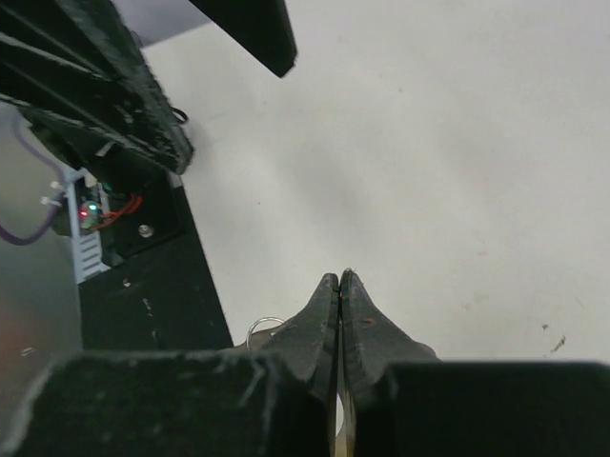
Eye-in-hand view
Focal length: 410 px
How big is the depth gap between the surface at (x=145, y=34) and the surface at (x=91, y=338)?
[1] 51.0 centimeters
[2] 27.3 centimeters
[2]

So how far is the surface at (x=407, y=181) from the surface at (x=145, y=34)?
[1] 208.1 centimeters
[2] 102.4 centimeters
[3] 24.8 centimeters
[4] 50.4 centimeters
[4]

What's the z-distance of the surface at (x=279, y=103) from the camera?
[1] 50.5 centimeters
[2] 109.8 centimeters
[1]

